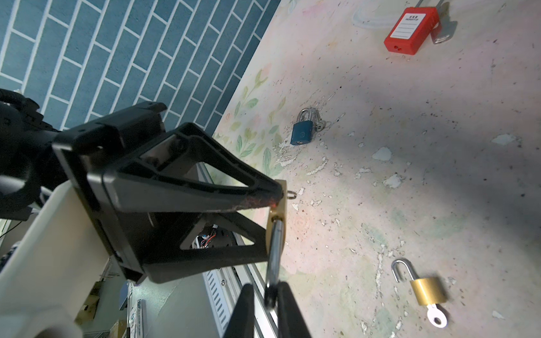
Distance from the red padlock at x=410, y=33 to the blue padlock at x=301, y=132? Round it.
18 centimetres.
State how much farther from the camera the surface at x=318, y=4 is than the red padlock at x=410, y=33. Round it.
19 centimetres.
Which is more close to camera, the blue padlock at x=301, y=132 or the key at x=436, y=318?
The key.
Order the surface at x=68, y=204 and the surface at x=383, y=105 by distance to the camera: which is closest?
The surface at x=68, y=204.
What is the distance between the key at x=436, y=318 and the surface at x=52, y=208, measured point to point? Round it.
29 centimetres.
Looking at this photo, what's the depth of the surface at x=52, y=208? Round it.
10 centimetres.
